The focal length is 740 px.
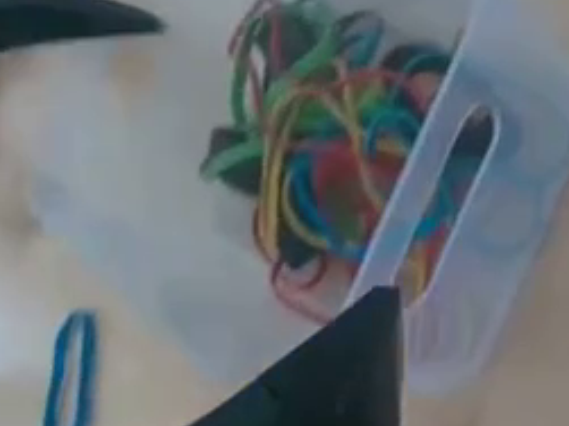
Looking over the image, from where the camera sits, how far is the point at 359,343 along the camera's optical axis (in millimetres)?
83

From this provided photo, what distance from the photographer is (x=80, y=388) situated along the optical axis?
1.372 ft

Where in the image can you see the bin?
(468, 186)

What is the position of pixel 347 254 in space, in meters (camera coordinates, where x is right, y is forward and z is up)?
(0.024, 0.269, -0.015)

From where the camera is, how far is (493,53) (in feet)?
0.578

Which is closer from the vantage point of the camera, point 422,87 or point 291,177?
point 422,87

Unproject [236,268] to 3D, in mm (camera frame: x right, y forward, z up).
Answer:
(-20, 345, -25)

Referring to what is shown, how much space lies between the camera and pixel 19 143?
55.7cm

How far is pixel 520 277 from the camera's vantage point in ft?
0.762

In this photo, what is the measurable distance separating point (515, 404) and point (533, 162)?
0.254 feet

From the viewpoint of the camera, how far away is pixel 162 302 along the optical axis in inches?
15.09

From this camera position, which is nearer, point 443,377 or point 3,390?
point 443,377

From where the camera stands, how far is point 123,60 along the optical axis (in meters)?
0.477

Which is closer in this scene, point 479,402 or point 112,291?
point 479,402

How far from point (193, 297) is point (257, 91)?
0.108 metres

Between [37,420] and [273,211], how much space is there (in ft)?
0.772

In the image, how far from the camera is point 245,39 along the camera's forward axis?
1.078 ft

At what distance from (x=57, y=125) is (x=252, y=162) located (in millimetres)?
254
